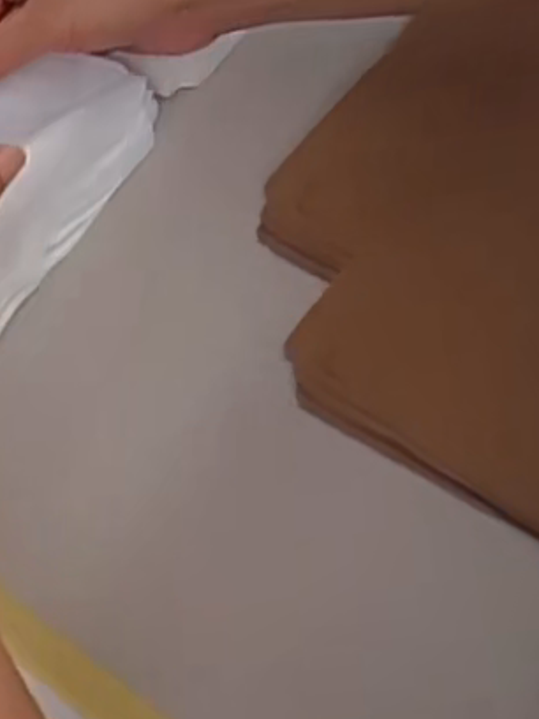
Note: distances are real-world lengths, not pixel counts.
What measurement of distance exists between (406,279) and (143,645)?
0.18m

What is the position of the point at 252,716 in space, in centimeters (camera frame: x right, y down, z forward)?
(-0.6, 12.0, 37.8)

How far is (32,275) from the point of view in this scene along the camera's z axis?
0.43 metres

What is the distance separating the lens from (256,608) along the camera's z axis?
39.1 centimetres

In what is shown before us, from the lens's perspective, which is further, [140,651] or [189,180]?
[189,180]

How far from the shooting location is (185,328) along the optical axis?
1.431 ft

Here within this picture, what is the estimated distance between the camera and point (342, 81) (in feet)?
1.60

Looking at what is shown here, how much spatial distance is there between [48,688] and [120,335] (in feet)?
0.44

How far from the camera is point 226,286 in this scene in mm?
446

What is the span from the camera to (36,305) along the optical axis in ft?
1.42

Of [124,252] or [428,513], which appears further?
[124,252]

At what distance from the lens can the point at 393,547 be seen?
39.8 centimetres

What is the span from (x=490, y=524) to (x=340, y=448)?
6.1cm

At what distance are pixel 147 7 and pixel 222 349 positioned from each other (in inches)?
5.56

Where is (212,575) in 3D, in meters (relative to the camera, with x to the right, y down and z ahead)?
(-0.021, 0.076, 0.392)

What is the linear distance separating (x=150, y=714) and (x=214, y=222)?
198 millimetres

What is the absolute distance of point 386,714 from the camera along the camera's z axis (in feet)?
1.25

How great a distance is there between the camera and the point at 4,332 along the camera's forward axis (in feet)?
1.39

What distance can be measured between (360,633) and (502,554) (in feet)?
0.19

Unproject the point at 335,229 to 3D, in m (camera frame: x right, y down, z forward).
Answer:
(0.028, -0.056, 0.448)
